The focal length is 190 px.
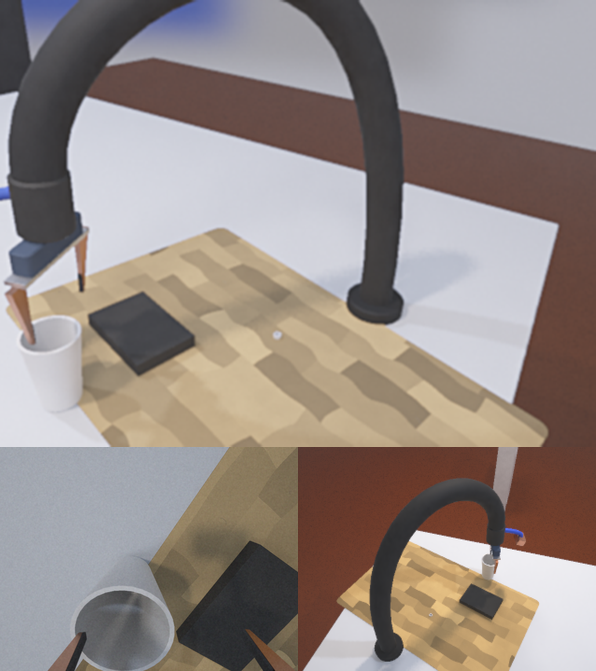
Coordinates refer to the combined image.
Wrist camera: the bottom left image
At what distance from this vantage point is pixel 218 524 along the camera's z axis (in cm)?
19.9

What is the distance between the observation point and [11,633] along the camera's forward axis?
23.2 centimetres

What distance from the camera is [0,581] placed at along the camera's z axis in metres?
0.212

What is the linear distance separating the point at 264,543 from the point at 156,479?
5.16 inches

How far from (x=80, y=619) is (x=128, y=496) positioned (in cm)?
12.2

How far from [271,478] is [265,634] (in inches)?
6.48

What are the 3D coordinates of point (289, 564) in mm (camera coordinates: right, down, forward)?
(155, 6, 215)

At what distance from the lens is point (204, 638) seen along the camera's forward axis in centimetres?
21.6

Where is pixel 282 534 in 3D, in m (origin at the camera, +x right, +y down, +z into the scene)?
(0.141, -0.026, 0.205)

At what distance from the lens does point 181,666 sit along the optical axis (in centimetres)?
25.2

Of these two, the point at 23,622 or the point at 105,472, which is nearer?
the point at 105,472

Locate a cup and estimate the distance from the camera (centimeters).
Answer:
[124,619], 17.5 centimeters

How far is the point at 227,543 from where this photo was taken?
20.6 cm

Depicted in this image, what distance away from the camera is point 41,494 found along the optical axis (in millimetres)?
187

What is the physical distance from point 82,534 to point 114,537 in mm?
33

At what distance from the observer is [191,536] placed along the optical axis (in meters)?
0.202

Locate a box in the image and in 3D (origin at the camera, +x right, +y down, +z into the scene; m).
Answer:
(245, 603), at (0.102, 0.047, 0.204)
